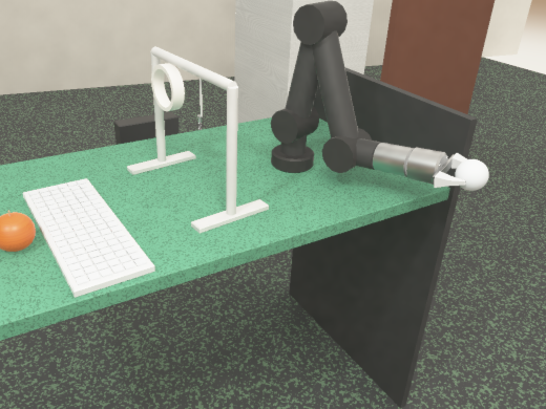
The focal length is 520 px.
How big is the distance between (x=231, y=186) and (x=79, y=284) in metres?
0.320

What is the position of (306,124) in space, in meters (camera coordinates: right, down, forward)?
(0.072, -0.177, 1.150)

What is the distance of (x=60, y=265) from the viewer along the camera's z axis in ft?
2.721

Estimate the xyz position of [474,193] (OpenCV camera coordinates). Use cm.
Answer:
(101.1, -5.7, 267.8)

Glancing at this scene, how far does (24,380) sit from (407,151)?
4.134 feet

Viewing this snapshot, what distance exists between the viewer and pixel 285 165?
3.873 feet

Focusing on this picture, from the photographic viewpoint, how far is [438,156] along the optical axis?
97.6 cm

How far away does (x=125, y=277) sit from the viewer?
0.818m

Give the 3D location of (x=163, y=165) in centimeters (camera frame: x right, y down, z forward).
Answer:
(-24.9, -9.0, 118.1)

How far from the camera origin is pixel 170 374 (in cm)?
155.6

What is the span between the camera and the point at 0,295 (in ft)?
2.556

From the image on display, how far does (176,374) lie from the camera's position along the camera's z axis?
61.32 inches

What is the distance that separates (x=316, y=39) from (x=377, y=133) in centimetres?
37.8

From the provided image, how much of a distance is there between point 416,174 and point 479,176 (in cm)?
11.2

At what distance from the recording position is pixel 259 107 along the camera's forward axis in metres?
2.289

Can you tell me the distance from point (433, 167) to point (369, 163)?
0.132m

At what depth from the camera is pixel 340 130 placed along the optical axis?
3.515ft
